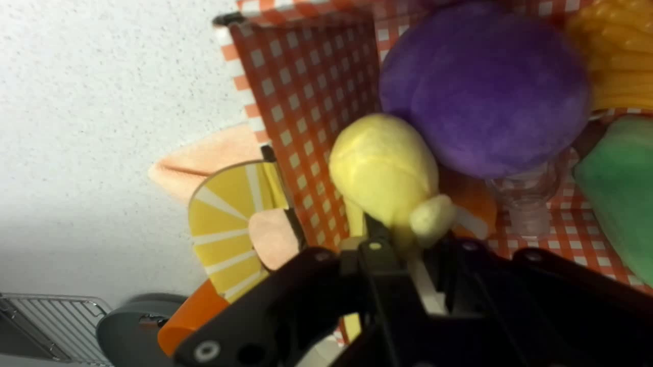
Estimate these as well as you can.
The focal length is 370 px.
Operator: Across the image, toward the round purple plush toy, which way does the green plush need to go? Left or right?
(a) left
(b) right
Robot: a
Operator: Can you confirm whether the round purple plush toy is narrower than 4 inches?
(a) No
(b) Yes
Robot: b
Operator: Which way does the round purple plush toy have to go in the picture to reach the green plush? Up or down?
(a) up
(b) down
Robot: b
